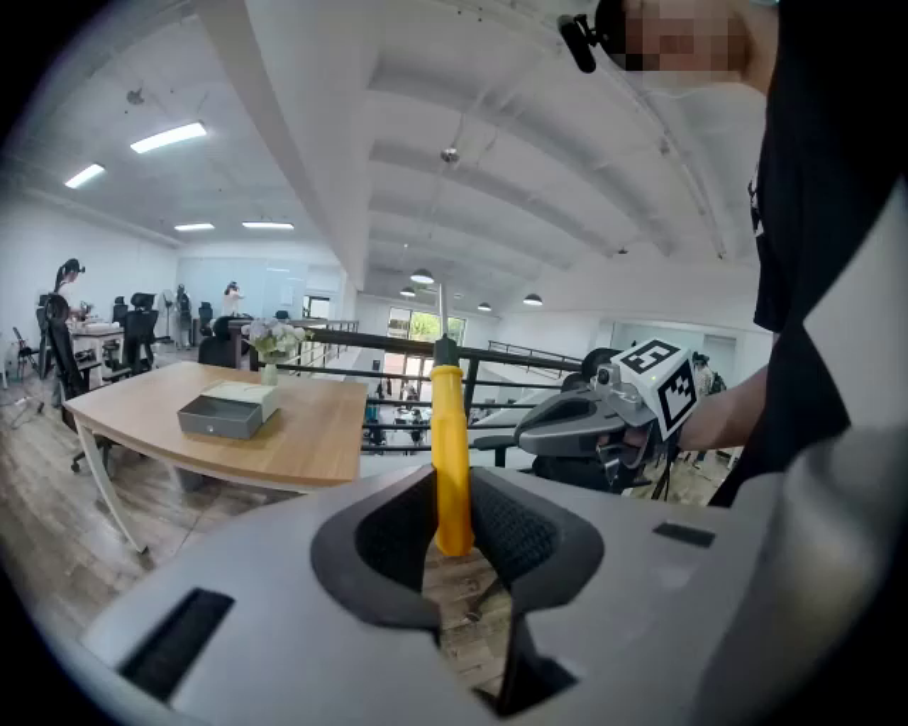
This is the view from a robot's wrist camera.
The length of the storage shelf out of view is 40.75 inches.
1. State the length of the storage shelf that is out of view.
The storage shelf is 40.75 inches long.
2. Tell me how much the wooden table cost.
I can't tell the table's price from the photo.
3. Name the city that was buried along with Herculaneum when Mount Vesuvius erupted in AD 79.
Pompeii was buried along with Herculaneum in that eruption.
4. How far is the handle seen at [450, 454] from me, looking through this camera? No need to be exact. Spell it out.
eleven centimetres
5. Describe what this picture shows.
A wide-angle view from a gripper holding a yellow-handled tool in a bright, open office, with a wooden table to the left and a person in dark clothing to the right.
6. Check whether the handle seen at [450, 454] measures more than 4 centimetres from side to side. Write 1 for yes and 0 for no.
0
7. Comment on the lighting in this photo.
The room is brightly and fairly evenly lit, while the corners of the image are dark from the wide-angle lens.
